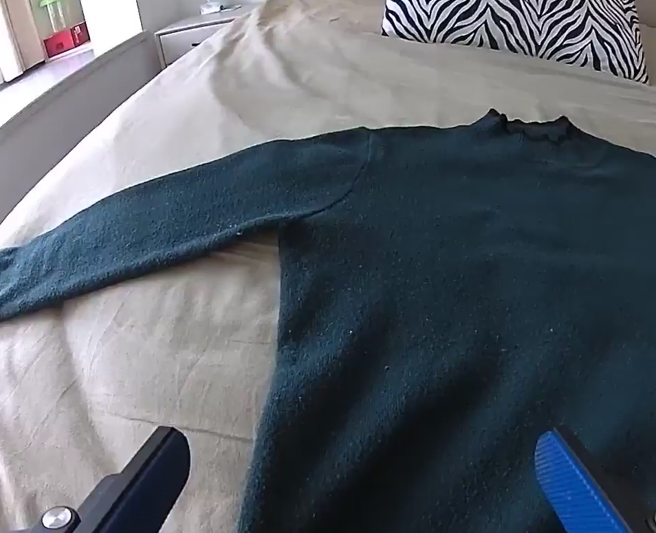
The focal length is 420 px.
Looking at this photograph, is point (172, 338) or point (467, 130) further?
point (467, 130)

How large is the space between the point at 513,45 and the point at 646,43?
0.746 metres

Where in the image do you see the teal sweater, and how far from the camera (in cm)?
(497, 276), 27.0 cm

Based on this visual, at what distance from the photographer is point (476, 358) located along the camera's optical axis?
0.224 m

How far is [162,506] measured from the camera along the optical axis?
84 mm

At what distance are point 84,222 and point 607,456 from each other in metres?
0.428

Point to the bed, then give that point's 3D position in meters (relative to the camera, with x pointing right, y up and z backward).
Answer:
[84, 379], at (-0.158, -0.068, -0.232)

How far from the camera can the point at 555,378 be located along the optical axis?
0.208 meters

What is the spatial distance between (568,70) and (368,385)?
73.4 centimetres

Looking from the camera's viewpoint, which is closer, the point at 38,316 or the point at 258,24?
the point at 38,316

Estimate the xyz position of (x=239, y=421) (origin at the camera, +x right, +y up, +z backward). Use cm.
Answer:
(-4.7, -8.0, -20.8)

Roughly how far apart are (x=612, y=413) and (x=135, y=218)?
0.374 m

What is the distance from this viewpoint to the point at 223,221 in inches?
12.61

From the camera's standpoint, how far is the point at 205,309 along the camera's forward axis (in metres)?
0.263

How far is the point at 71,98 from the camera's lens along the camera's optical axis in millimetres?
1232

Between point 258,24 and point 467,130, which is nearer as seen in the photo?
point 467,130

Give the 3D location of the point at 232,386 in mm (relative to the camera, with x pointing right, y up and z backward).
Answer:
(-54, -65, -223)

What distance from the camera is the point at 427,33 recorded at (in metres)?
0.772

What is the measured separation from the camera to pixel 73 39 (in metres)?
1.701
